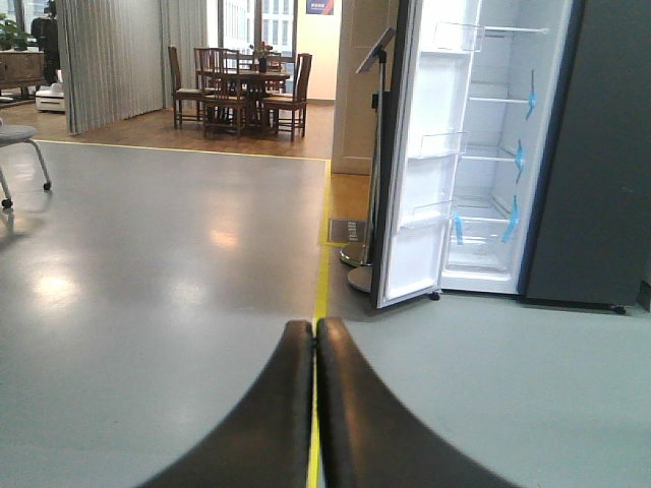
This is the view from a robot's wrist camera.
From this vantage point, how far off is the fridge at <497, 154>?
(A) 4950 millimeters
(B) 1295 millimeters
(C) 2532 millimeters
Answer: C
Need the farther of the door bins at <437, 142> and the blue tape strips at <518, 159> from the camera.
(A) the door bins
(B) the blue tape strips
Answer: B
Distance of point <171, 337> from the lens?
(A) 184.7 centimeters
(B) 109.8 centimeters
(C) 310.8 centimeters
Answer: A
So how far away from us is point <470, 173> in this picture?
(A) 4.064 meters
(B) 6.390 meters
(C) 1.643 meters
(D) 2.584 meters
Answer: D
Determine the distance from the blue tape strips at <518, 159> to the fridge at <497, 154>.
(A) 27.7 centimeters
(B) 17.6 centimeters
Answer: A
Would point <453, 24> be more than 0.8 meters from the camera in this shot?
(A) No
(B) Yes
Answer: B
